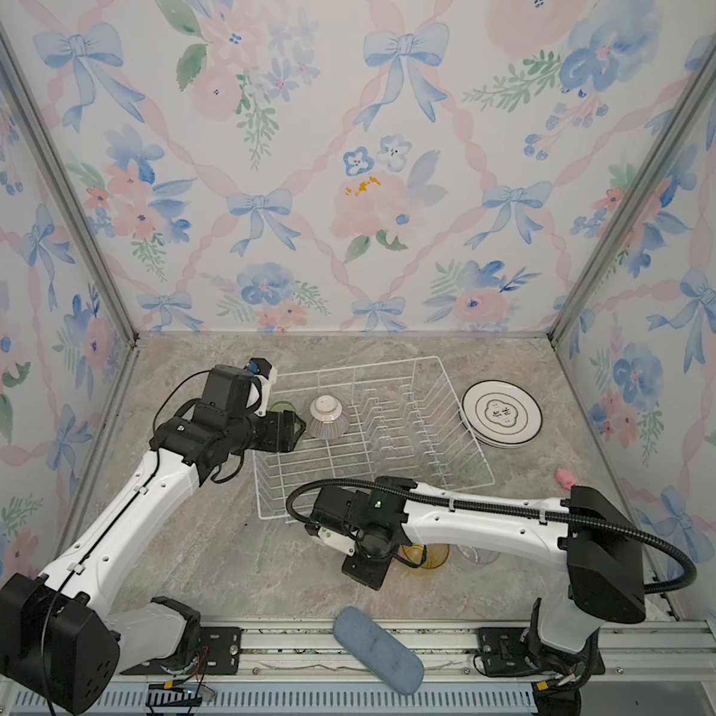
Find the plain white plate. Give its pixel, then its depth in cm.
(499, 413), 103.3 cm
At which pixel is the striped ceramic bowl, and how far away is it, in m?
(327, 421), 0.970 m
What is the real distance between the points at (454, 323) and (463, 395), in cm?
27.9
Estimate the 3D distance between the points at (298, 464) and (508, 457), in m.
0.47
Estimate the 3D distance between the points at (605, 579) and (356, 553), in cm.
35.6
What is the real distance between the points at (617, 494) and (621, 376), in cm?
26.5
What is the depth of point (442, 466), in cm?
98.0
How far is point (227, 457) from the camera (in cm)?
59.8
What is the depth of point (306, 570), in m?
0.84
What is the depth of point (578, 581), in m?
0.44
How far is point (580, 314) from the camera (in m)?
1.17
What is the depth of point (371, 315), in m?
1.23
